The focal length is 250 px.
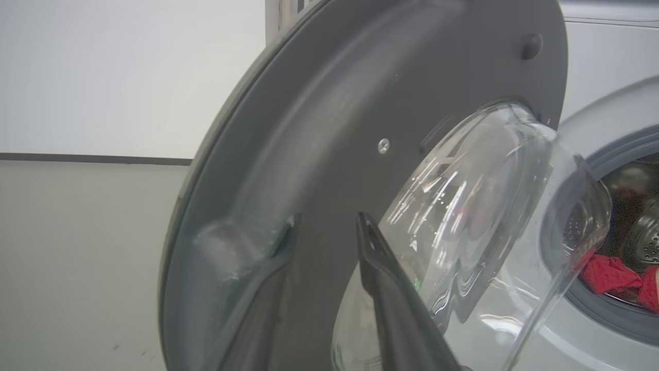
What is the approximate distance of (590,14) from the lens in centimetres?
29.7

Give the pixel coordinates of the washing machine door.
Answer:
(319, 129)

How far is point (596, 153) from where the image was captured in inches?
13.45

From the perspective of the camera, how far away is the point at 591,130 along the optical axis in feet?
1.112

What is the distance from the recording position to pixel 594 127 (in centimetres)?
33.6

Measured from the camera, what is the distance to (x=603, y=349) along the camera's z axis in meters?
0.400
